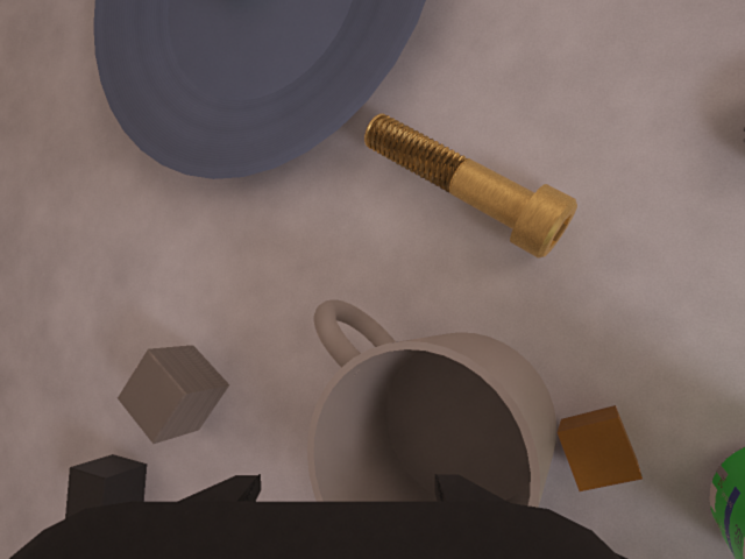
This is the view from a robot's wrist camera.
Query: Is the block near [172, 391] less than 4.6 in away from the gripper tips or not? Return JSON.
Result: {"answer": false}
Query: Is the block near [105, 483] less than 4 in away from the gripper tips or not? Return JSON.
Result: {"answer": false}
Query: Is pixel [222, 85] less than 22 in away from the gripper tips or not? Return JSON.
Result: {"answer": true}
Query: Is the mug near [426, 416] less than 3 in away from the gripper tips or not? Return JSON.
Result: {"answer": false}
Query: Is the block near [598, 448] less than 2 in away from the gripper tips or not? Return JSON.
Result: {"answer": false}
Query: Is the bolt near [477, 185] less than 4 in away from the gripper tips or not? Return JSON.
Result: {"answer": false}
